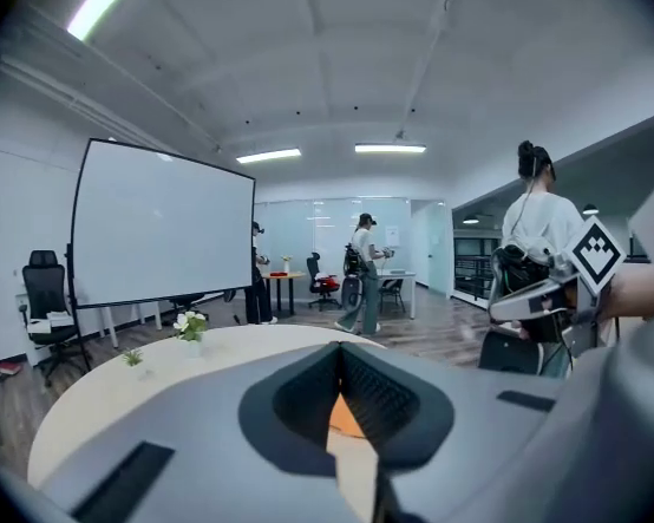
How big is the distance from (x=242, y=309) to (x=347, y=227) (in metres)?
2.815

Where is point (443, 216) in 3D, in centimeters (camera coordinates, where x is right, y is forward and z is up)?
(276.7, 369.0, 106.0)

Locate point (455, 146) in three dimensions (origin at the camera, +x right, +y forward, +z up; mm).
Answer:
(2855, 2999, 2563)

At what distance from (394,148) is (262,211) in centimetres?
317.4

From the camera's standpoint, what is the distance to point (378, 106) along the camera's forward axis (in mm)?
2522

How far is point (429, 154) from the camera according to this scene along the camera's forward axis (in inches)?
138.04

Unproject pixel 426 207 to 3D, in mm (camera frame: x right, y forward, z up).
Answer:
(2595, 4130, 1410)

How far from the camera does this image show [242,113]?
2.630 m

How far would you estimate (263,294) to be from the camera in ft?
8.592

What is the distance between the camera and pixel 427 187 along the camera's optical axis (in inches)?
142.30

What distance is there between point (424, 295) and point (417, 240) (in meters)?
1.444

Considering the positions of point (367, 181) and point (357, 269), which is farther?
point (367, 181)

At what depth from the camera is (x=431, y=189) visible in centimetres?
360.6

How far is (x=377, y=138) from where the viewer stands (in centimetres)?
326.7

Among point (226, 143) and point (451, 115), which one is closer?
point (451, 115)

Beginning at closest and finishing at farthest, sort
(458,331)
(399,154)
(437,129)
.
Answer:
(458,331) → (437,129) → (399,154)

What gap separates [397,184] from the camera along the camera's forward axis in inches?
146.09

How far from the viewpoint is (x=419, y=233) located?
168.18 inches

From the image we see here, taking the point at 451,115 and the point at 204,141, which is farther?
the point at 204,141

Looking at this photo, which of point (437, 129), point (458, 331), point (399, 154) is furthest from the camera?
point (399, 154)

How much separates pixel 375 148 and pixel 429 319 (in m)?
2.968

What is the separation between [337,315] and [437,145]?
423.9cm

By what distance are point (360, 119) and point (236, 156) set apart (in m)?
2.470
